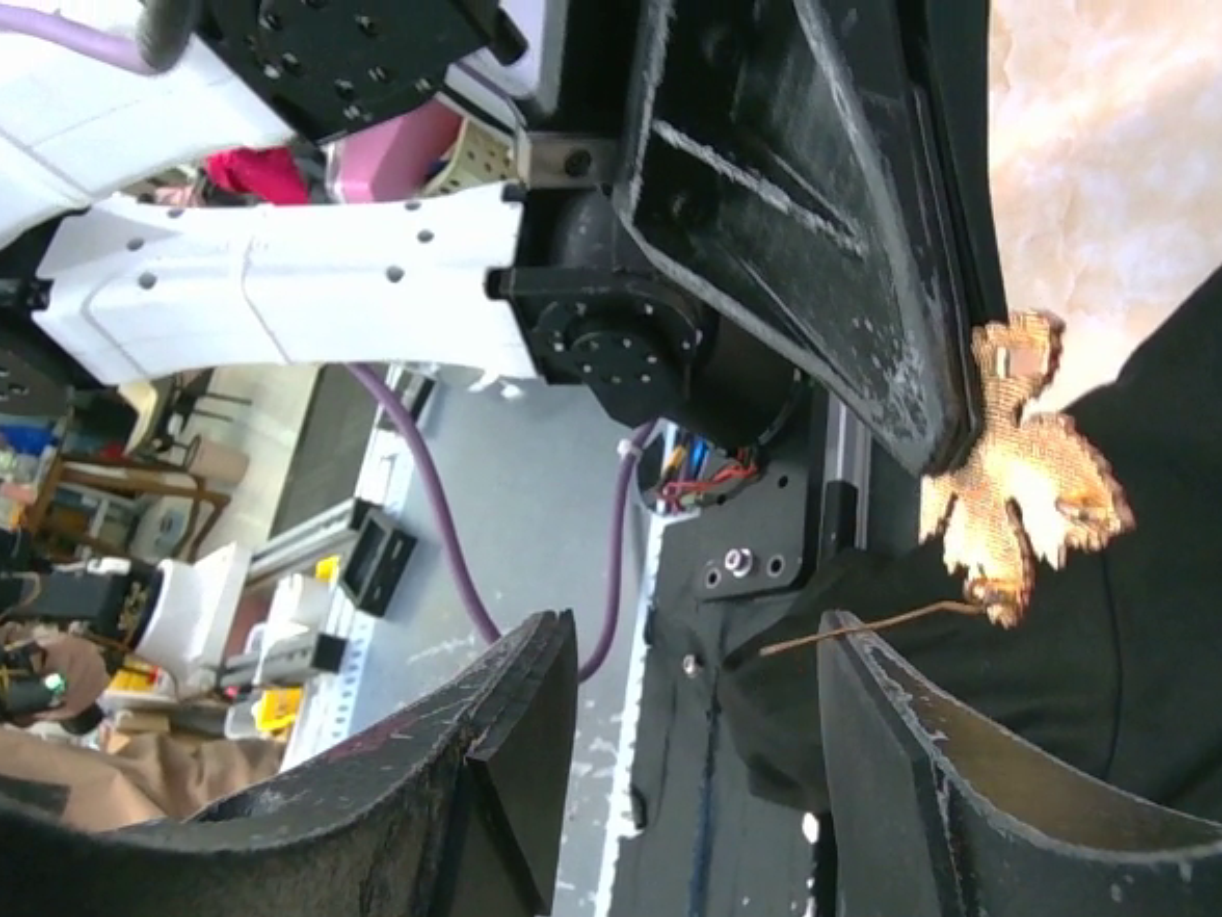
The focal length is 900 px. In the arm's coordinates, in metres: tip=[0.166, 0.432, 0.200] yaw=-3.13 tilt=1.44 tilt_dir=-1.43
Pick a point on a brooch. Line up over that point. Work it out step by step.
Brooch: at (1023, 468)
Where the gripper would land: (1135, 797)
Error right in the picture ≈ 0.056 m, ignoring height (the point only appears left of the landing spot because of the viewpoint)
Error up in the picture ≈ 0.011 m
Picture right, in the arm's axes = (cos(yaw), sin(yaw)) = (cos(-3.13), sin(-3.13)) = (-1.000, -0.012)
Picture up, in the arm's axes = (-sin(yaw), cos(yaw)) = (0.012, -1.000)
Move = error right · picture right + error up · picture up = 0.056 · (-1.000, -0.012) + 0.011 · (0.012, -1.000) = (-0.056, -0.012) m
Goal = tip + move = (0.166, 0.432) + (-0.056, -0.012) = (0.110, 0.420) m
Distance to move = √((-0.056)² + (-0.012)²) = 0.057 m
Lined up to begin with (within 0.02 m)? 0.057 ≥ 0.02, so no
